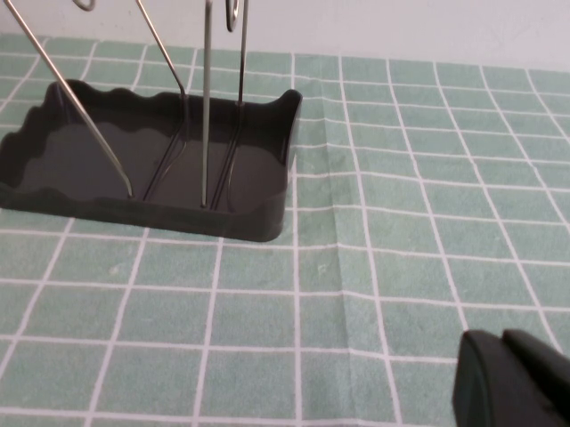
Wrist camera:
So which is further, the spot at (93, 175) or the spot at (100, 246)?
The spot at (93, 175)

From the camera's point of view, is the spot at (338, 157) or the spot at (137, 201) farther away?
The spot at (338, 157)

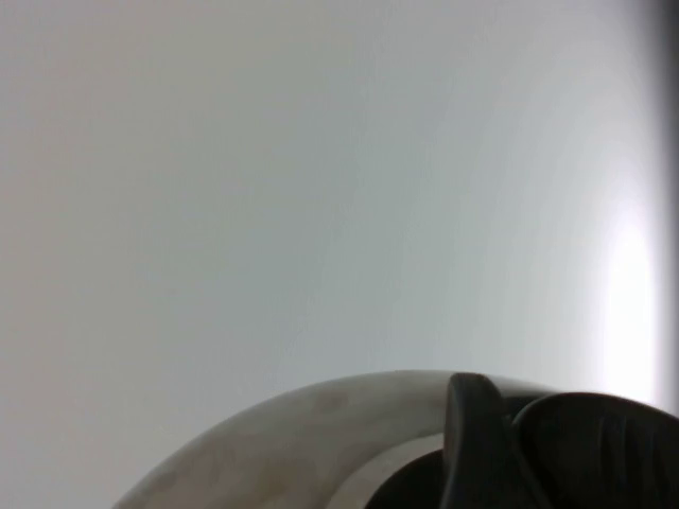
So which is further, the spot at (471, 407) or the spot at (473, 488)?
The spot at (471, 407)

From the camera's point of view, is the spot at (504, 492) or the spot at (677, 218) farther away?
The spot at (677, 218)

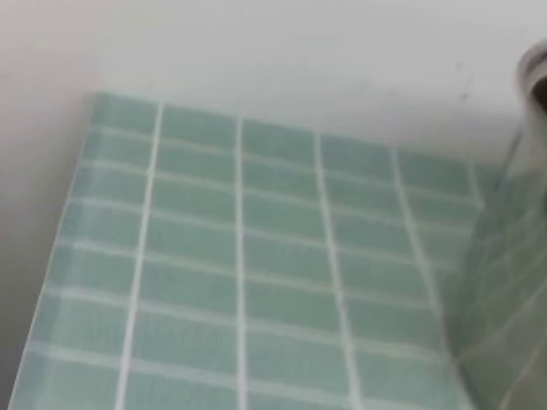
So which is further, the spot at (75, 87) or the spot at (77, 321)?
The spot at (75, 87)

From the camera's point of view, is the spot at (100, 119) or the spot at (332, 296) farther away?
The spot at (100, 119)

